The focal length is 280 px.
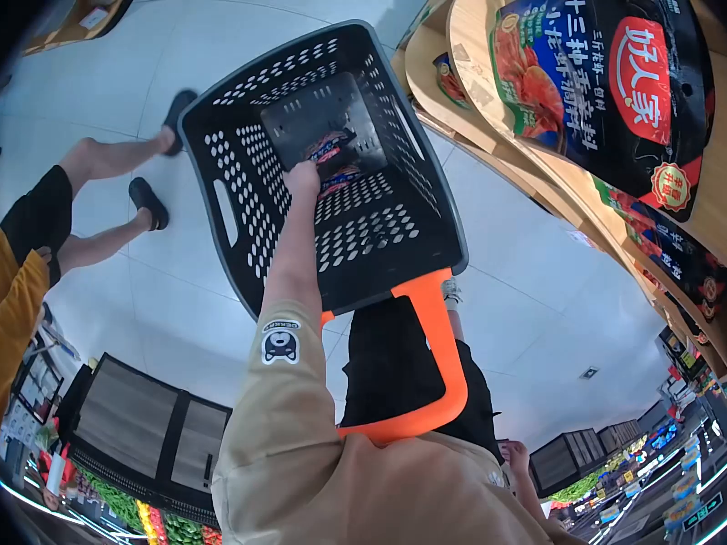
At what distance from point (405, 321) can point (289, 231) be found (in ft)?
0.761

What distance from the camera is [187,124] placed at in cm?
37.7

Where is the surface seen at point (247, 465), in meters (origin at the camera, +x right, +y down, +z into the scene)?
(-0.077, 0.121, 0.135)

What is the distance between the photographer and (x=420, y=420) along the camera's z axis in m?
0.293

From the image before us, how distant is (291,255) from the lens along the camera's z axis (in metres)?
0.349

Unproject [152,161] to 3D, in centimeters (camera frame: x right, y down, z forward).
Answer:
(-88.2, -46.5, 84.1)

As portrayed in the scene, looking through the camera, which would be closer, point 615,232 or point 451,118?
point 615,232

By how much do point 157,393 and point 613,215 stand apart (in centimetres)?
287.9

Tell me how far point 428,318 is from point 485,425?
35.2 centimetres

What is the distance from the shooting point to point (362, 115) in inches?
30.35

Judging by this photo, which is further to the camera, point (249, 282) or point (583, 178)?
point (249, 282)

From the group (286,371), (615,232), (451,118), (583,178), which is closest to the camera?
(286,371)

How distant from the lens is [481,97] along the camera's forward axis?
265 millimetres

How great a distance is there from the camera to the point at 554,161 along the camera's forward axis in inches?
12.07

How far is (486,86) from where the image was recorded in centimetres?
25.5

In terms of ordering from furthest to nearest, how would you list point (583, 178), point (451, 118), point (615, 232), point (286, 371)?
point (451, 118), point (615, 232), point (583, 178), point (286, 371)

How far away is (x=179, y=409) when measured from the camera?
5.048ft

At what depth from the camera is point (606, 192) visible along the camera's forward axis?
0.294 m

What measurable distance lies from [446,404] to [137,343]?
2.211 metres

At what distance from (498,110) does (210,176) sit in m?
0.478

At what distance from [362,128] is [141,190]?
957 mm

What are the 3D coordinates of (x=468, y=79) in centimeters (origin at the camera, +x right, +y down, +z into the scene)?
(11.8, -22.9, 25.2)

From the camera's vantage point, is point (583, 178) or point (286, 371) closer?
point (286, 371)
